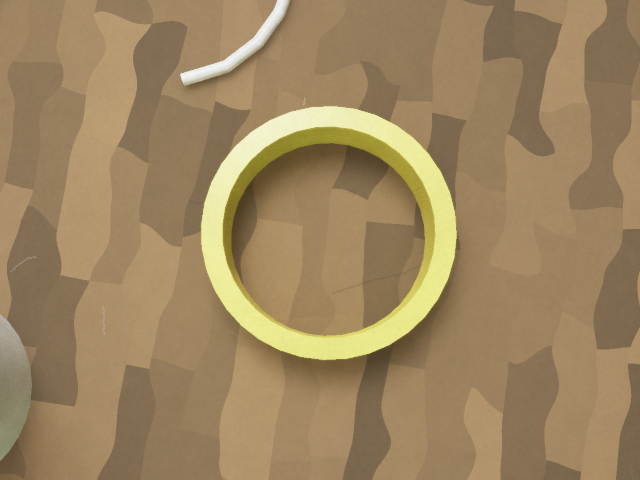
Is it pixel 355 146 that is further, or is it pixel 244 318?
pixel 355 146

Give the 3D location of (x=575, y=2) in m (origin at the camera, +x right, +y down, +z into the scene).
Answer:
(0.104, -0.097, 0.273)

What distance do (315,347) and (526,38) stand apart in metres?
0.151

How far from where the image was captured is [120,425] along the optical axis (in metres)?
0.255

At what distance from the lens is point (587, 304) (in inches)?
10.21

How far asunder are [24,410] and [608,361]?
0.222 metres

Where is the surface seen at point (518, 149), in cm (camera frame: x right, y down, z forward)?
(7.9, -3.6, 26.6)

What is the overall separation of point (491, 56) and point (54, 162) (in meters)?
0.180

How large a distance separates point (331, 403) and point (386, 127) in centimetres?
10.6

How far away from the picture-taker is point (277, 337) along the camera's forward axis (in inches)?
9.23

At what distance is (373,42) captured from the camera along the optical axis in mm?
271

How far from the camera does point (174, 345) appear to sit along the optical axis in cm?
25.8

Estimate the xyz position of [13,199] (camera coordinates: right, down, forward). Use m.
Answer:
(-0.121, -0.016, 0.264)

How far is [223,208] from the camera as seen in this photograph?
0.786 ft

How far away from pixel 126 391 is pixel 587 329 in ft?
0.586

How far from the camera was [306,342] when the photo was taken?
234 mm

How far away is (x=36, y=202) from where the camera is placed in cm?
26.4

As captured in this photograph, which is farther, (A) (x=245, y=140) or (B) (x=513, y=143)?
(B) (x=513, y=143)

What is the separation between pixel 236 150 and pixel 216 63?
0.046 metres

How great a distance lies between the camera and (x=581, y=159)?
0.872 feet
